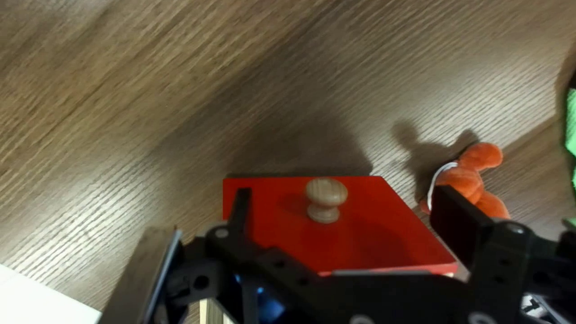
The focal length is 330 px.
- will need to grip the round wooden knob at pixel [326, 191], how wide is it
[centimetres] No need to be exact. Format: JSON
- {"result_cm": 2}
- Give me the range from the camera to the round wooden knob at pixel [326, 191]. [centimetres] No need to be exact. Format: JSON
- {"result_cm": 18}
